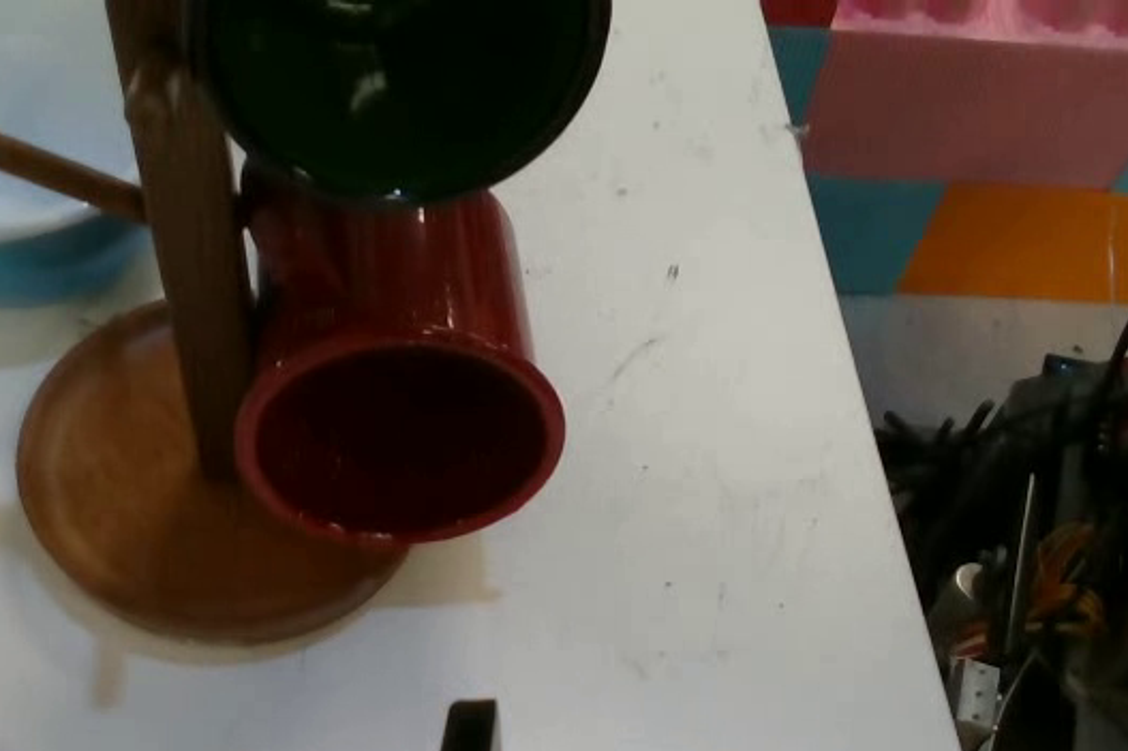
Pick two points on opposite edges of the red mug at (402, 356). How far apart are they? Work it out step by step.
Real size ≈ 7.9 cm
Edge pixels: (259, 352), (531, 360)
Size in pixels = sqrt((531 - 259)^2 + (360 - 352)^2) = 272 px
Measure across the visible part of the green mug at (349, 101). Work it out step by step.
Real size ≈ 8.1 cm
Edge pixels: (215, 101), (583, 101)
Size in pixels = 583 - 215 = 368 px
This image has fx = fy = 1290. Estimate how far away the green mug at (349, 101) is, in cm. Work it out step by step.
Distance from the camera = focal length * real size / size in pixels = 1290 * 8.1 / 368 = 28.4 cm
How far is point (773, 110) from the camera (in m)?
0.62
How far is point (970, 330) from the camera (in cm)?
130.7
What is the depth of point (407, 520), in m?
0.43
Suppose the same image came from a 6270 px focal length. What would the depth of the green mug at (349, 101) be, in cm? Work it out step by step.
Distance from the camera = focal length * real size / size in pixels = 6270 * 8.1 / 368 = 138.0 cm
